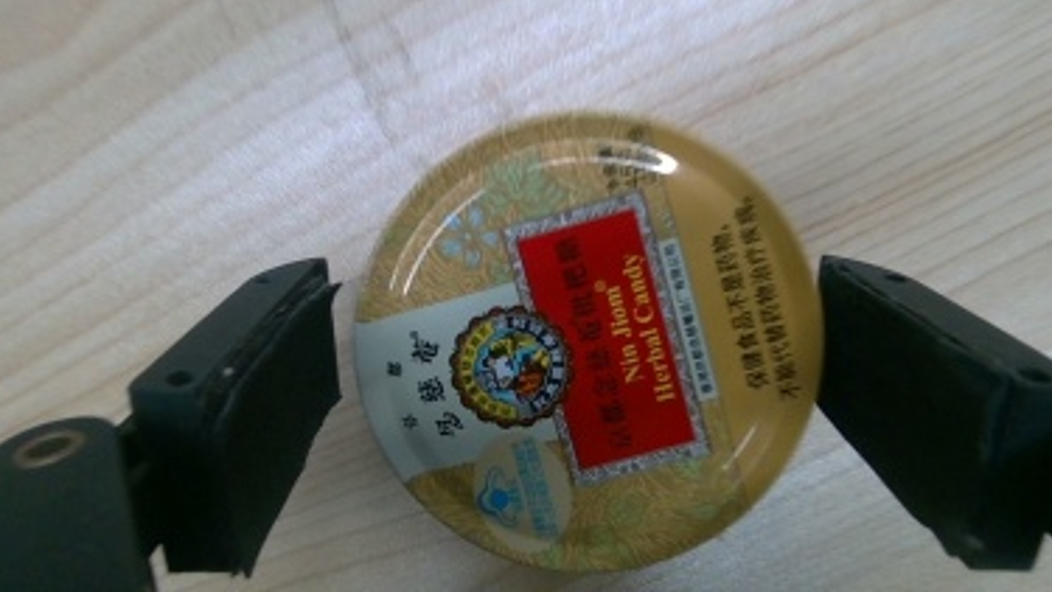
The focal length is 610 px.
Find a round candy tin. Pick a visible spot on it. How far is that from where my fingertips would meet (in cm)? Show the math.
Where the fingertips would meet: pixel (560, 296), depth: about 11.4 cm
Round candy tin: pixel (587, 324), depth: about 9.0 cm
Forward = object depth - fingertip depth = 9.0 - 11.4 = -2.4 cm
Right of the fingertips: about 0.2 cm
Down from the fingertips: about 0.3 cm
Total distance = sqrt(forward^2 + right^2 + down^2) = sqrt((-2.4)^2 + 0.2^2 + 0.3^2) = 2.4 cm
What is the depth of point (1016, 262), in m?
0.113
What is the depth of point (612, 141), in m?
0.089
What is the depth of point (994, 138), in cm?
11.1
